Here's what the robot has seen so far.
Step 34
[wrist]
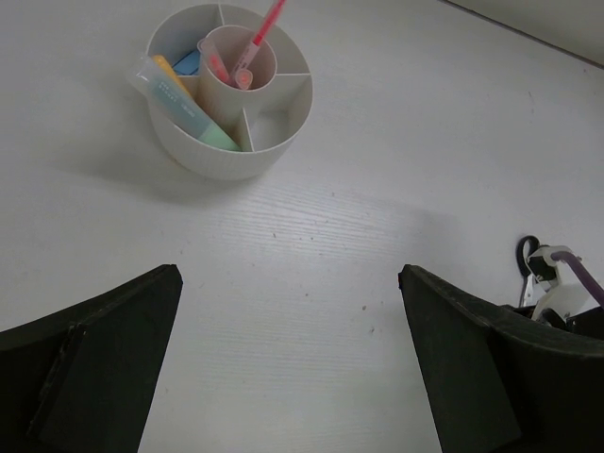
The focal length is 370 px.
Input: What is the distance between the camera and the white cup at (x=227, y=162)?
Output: Roughly 331 mm.
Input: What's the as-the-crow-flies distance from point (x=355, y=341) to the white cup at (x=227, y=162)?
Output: Close to 236 mm.
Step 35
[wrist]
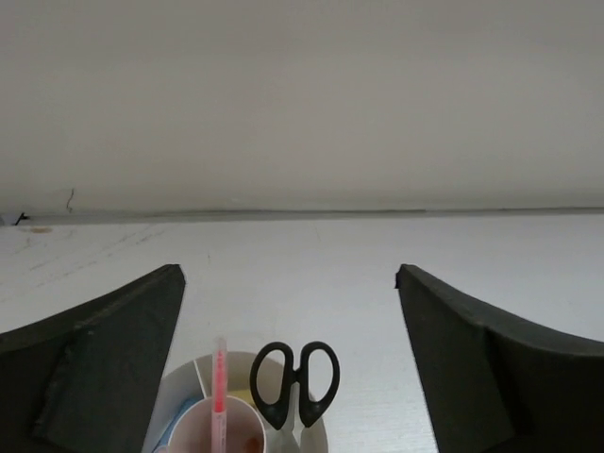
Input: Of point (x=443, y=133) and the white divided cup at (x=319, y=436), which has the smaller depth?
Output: The nearer one is the white divided cup at (x=319, y=436).
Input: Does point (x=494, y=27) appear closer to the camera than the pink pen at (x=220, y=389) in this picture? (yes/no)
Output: No.
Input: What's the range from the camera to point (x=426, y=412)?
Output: It's roughly 359 mm from the lens.
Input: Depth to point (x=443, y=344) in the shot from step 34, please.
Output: Around 107 mm.
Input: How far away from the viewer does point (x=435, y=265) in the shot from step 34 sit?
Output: I'd estimate 469 mm.
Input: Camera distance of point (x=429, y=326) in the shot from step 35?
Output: Depth: 116 mm.
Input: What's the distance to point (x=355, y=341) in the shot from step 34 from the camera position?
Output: I'd say 411 mm.
